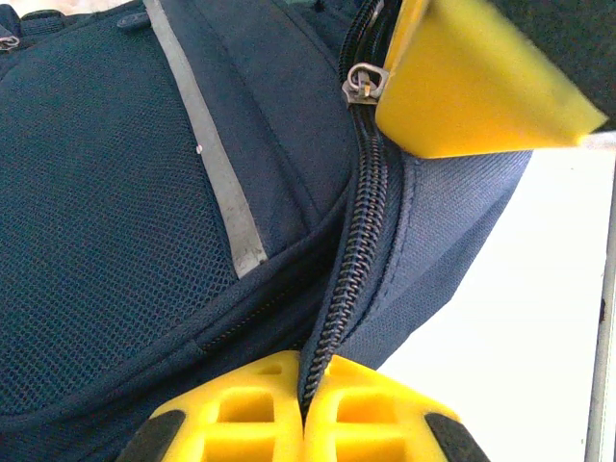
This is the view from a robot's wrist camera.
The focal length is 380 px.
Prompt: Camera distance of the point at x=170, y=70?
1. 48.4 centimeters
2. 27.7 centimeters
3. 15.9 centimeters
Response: 3

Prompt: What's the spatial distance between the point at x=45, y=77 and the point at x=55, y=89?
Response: 1.6 centimeters

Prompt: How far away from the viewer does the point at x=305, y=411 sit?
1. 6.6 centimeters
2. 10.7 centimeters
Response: 1

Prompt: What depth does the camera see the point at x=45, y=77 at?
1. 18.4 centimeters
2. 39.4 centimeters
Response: 1

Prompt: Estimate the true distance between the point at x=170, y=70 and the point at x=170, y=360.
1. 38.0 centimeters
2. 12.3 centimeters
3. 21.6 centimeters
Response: 2

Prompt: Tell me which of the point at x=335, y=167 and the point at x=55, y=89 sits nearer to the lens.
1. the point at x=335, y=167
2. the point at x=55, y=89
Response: 1

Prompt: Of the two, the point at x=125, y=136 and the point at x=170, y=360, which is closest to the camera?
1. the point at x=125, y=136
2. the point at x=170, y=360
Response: 2

